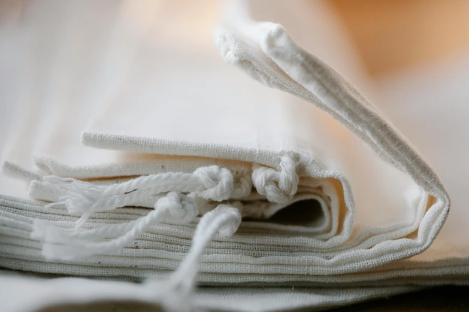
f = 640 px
Estimate the distance from the camera to the white drawstring cord at (147, 187). 13 cm
Estimate the distance from the camera to the knot in cord at (277, 180). 14 cm
